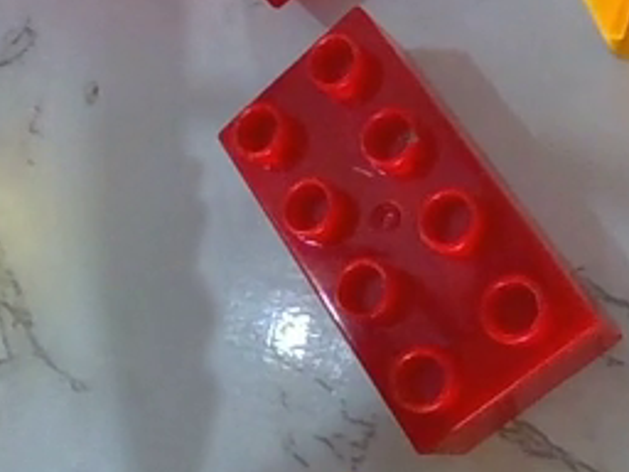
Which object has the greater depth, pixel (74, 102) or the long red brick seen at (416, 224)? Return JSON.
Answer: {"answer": "pixel (74, 102)"}
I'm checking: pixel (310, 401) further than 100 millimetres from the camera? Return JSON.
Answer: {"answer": true}
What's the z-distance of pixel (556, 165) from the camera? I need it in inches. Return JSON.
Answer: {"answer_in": 6.0}
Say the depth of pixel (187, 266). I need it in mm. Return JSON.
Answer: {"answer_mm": 183}
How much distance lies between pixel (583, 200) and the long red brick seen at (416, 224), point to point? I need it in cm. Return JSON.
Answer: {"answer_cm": 2.9}
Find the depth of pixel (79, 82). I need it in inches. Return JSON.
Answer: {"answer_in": 8.1}
